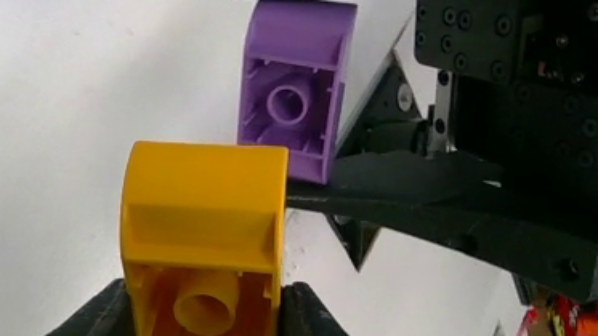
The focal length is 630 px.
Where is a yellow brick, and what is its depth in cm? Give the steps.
Pixel: (204, 259)
Endpoints: (122, 259), (283, 267)
Apparent size = sqrt((283 - 122)**2 + (267 - 259)**2) = 161 px
True size ~ 3.1 cm
Depth = focal length * true size / apparent size = 630 * 3.1 / 161 = 12.1 cm
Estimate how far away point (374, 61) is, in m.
0.639
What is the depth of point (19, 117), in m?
0.368
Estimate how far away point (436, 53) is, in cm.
23.6
